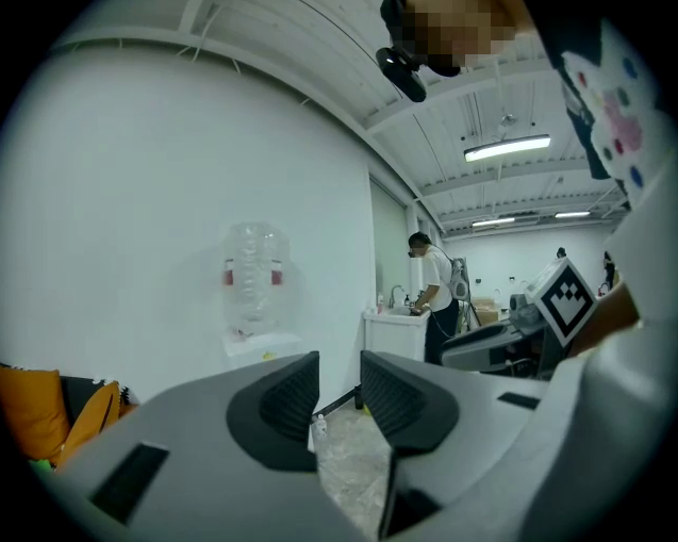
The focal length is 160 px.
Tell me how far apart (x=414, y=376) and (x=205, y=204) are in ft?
3.135

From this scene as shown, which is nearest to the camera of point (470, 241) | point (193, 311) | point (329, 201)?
point (193, 311)

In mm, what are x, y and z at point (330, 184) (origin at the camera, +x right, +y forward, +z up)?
(-71, 1251, 723)

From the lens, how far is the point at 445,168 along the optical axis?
7.132 ft

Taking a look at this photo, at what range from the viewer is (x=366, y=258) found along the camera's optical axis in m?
1.532

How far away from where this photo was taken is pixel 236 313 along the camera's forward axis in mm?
537

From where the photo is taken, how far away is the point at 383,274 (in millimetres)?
2082

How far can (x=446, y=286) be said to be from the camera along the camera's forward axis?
4.308 ft

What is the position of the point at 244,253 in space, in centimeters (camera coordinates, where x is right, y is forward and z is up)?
(-36.1, 56.0, 6.6)

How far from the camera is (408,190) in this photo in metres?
2.684

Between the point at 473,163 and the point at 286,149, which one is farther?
the point at 473,163

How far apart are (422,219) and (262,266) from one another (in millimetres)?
3859

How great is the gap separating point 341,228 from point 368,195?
0.691 m

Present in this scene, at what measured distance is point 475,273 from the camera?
3.885 m

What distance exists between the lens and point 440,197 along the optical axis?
3071mm

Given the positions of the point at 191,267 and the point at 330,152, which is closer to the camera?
the point at 191,267

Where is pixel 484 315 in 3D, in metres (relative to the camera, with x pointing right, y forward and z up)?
(2.933, 2.510, -0.889)

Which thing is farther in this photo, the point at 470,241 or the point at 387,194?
the point at 470,241

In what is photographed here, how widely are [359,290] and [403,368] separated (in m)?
1.353

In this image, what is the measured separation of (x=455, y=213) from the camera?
143.71 inches

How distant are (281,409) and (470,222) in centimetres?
547.2

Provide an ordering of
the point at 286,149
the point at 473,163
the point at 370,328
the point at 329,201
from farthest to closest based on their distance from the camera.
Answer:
the point at 473,163 → the point at 370,328 → the point at 329,201 → the point at 286,149

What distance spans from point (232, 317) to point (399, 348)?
4.004 feet
